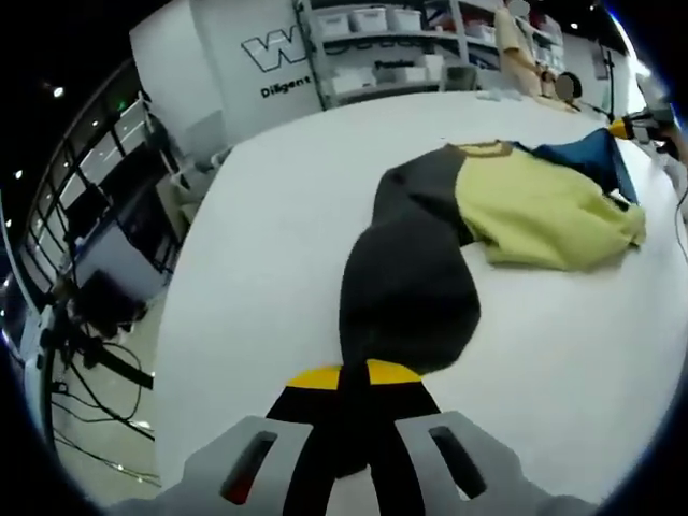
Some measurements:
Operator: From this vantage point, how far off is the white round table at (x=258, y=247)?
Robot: 9.7 inches
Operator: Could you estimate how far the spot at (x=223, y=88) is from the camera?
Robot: 61.5 inches
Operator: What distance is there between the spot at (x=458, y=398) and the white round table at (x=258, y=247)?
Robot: 9.4 inches
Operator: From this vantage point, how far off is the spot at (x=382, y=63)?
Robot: 74.0 inches
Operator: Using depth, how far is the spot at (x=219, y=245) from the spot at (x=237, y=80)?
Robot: 94.1 inches
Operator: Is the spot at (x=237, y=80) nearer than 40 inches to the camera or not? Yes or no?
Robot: no
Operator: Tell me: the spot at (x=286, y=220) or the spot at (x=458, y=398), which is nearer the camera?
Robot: the spot at (x=458, y=398)
